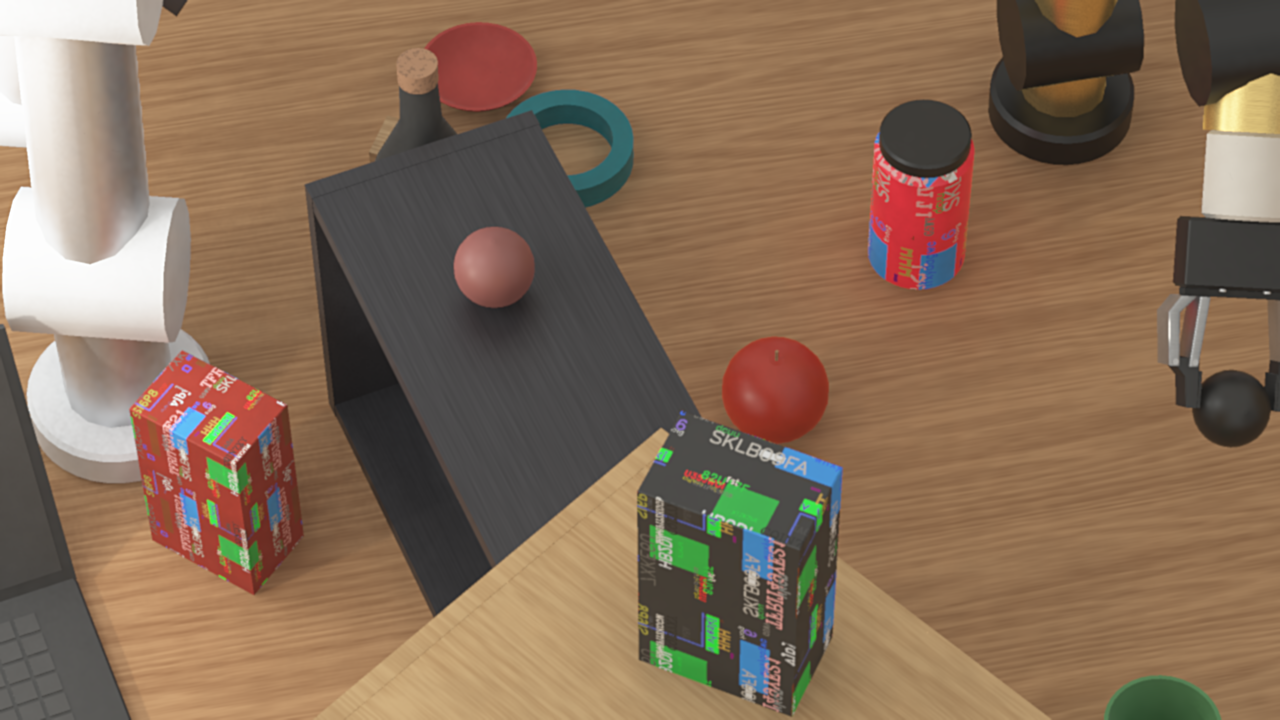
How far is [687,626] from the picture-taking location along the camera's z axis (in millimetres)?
2275

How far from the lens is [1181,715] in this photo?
9.245 ft

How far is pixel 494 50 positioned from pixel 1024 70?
0.453 metres

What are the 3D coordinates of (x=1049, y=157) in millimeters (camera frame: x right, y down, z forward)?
(332, -164, 3219)

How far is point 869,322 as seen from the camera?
313.0 centimetres

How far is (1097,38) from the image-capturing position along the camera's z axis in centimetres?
314.0

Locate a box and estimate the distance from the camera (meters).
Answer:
(737,562), 2.204 meters

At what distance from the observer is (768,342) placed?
3.027 m

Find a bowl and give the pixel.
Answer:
(482, 66)

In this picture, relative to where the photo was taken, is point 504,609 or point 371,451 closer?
point 504,609

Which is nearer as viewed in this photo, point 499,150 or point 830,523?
point 830,523

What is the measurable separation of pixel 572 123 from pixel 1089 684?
67.2 centimetres

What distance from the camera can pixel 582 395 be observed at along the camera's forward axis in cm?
275.8

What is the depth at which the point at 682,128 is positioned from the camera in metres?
3.256

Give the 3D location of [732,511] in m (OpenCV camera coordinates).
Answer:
(0.051, 0.083, 2.184)

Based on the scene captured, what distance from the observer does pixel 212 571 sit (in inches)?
117.44

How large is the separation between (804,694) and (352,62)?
44.74 inches

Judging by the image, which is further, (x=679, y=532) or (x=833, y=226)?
(x=833, y=226)

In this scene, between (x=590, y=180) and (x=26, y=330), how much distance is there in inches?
19.87
